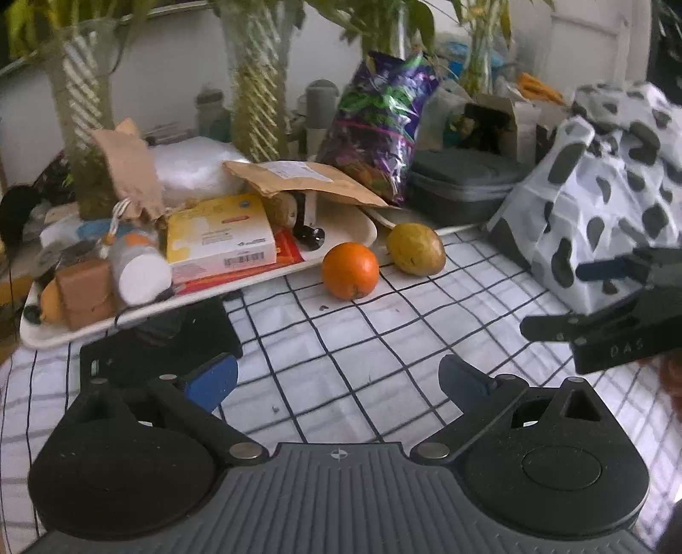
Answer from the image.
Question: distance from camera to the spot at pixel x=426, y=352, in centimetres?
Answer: 25.4 centimetres

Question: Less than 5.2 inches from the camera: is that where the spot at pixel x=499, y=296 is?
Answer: no

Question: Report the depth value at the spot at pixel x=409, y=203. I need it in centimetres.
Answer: 40.3 centimetres

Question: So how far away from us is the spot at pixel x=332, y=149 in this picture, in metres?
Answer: 0.402 metres

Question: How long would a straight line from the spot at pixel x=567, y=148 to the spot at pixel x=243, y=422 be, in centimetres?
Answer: 51.8 centimetres

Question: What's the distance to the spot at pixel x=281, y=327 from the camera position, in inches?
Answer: 10.5 inches

